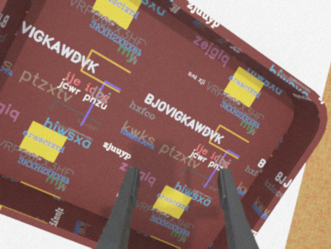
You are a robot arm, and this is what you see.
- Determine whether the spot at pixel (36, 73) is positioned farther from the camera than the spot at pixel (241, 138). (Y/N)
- N
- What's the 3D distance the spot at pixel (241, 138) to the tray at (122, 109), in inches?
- 4.6 inches
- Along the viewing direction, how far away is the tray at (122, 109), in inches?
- 9.5 inches
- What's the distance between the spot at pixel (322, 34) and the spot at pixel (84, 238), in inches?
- 11.0 inches
